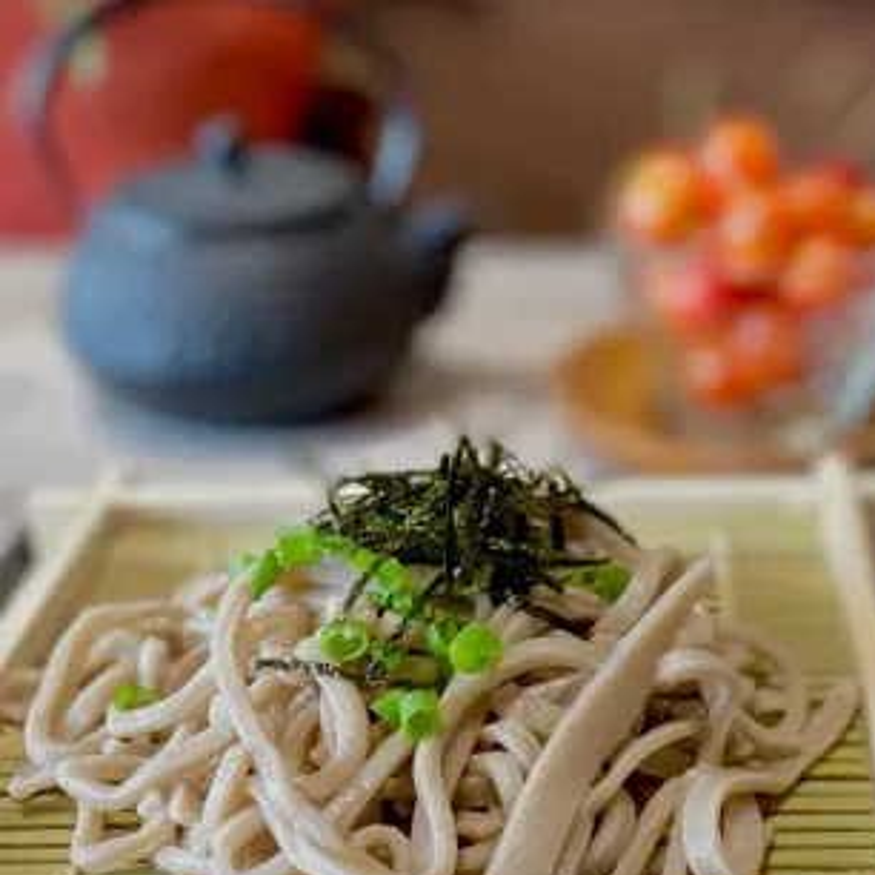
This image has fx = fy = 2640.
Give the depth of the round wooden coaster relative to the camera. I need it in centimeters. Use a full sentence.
In camera coordinates, the round wooden coaster has a depth of 84.3 cm.
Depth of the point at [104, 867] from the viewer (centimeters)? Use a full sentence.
Relative to the camera, the point at [104, 867] sits at a depth of 60.4 cm.
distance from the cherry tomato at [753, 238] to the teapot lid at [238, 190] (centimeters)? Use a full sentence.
The real-world distance between the cherry tomato at [753, 238] and the teapot lid at [238, 190] is approximately 17.0 cm.
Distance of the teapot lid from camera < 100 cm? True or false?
true
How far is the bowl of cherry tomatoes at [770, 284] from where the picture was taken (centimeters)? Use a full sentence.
Looking through the camera, the bowl of cherry tomatoes at [770, 284] is about 86.6 cm away.
